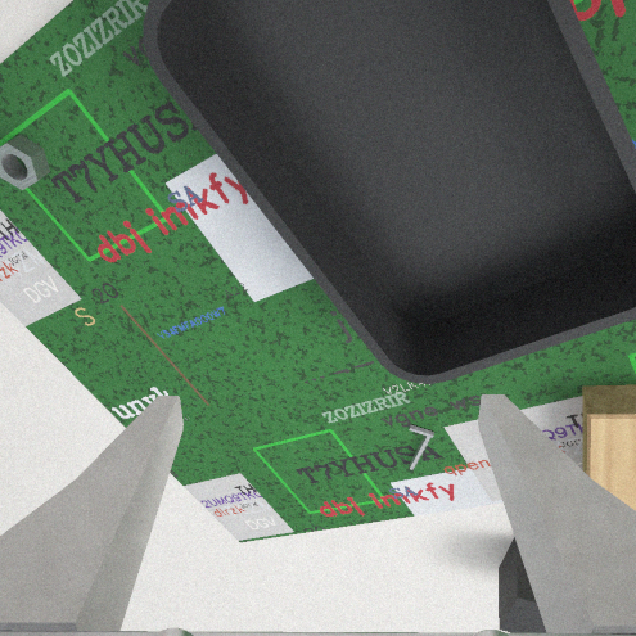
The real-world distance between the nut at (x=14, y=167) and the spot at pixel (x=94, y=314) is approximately 3.4in.
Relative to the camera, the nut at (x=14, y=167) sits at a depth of 10.7in.
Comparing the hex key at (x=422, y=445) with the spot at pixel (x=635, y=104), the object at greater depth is the hex key at (x=422, y=445).
